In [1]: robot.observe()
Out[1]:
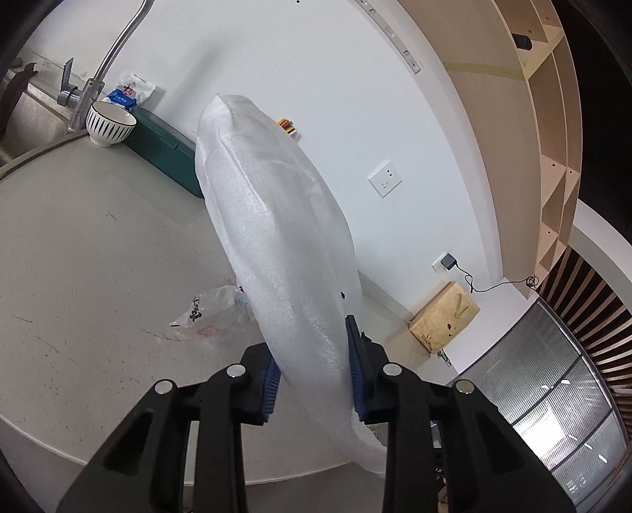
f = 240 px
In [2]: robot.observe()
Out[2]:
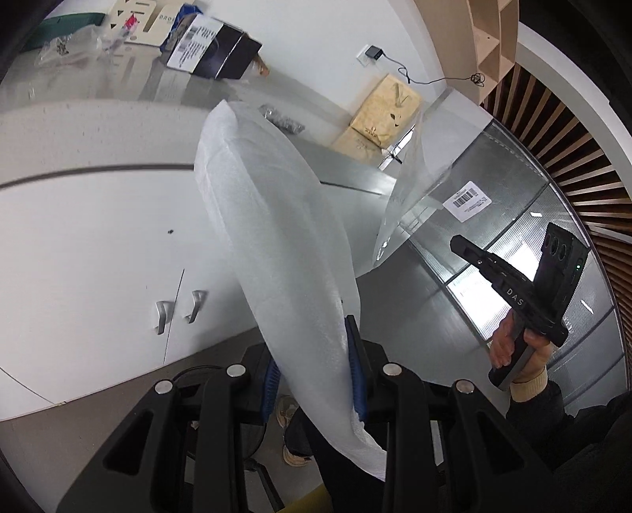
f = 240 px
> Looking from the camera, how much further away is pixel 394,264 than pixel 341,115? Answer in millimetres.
by 1375 millimetres
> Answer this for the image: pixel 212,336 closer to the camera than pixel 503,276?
no
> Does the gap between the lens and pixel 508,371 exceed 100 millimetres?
yes
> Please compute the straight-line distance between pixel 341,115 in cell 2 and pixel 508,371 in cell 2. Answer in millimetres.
~1225 millimetres
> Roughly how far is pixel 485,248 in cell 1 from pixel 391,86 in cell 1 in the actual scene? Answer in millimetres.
Roughly 1069 millimetres in a straight line.
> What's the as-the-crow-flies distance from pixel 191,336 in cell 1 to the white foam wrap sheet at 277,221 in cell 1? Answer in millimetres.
Roughly 189 millimetres.
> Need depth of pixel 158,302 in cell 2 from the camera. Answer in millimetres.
The depth is 335 millimetres.
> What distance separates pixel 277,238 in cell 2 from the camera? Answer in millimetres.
Looks like 93 millimetres.
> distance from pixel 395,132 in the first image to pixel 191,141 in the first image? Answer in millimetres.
Estimated: 553 millimetres.
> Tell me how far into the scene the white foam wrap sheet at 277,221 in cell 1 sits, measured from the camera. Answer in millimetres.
92 millimetres, roughly.
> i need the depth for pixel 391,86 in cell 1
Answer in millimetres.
Somewhere near 524 millimetres.
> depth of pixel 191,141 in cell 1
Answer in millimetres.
It's 434 millimetres away.
